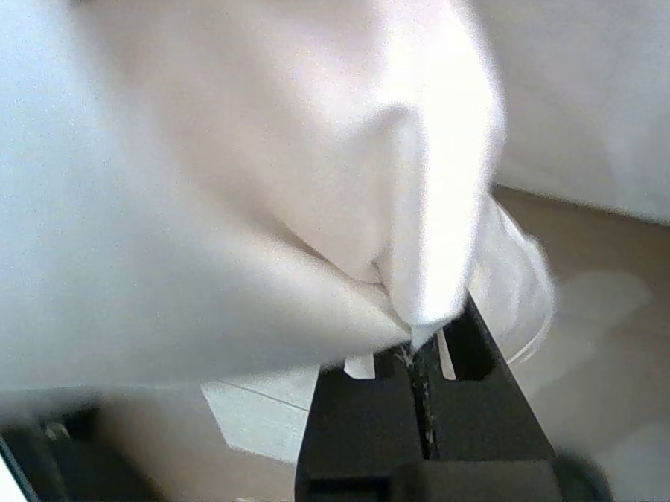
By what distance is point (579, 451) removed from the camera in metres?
0.540

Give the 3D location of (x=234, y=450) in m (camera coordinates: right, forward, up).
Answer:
(-0.137, 0.668, -0.275)

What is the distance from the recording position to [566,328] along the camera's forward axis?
0.550m

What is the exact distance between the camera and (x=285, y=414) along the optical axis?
0.650m

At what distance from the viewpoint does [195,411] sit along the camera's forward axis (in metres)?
0.689

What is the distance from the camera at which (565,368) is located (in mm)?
549

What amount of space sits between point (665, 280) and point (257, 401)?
0.530 meters

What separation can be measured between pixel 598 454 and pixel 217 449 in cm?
49.1

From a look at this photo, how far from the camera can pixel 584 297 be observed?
54.6 centimetres

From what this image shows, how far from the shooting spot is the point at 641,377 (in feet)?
1.716

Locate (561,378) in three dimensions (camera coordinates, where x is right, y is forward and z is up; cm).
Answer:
(26.8, 55.0, -15.1)

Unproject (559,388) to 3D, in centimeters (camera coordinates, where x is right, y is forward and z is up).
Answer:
(26.5, 55.0, -16.3)

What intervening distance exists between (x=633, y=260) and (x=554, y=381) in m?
0.168

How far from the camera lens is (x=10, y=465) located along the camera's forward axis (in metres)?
0.472

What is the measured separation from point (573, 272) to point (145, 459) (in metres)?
0.641

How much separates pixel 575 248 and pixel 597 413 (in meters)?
0.193

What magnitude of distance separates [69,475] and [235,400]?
0.208m

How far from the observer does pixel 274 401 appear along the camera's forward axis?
0.658 m
